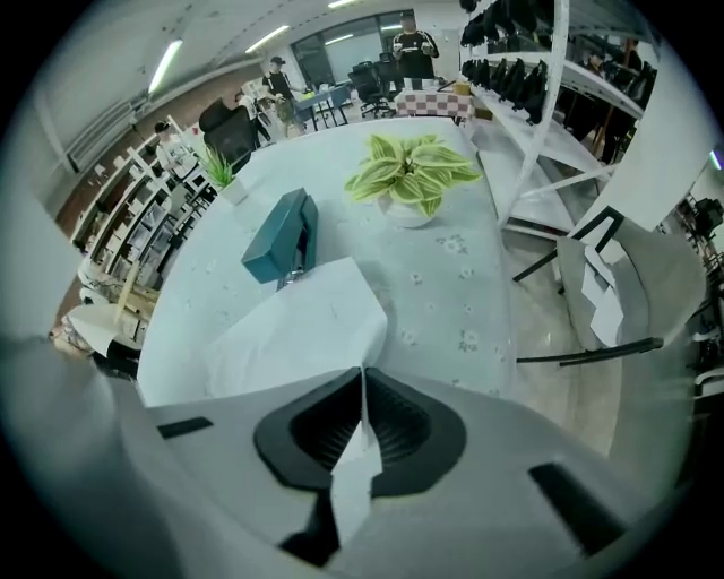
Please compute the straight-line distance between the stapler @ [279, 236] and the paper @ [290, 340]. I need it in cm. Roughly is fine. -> about 9 cm
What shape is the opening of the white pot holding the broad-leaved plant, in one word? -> Round
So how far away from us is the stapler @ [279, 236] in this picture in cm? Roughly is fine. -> about 12 cm
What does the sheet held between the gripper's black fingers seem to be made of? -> White paper
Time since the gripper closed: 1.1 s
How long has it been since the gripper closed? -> 1.1 s
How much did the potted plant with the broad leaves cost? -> The photo doesn't show what the plant cost, so I can't tell.
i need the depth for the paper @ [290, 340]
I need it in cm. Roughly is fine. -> about 14 cm
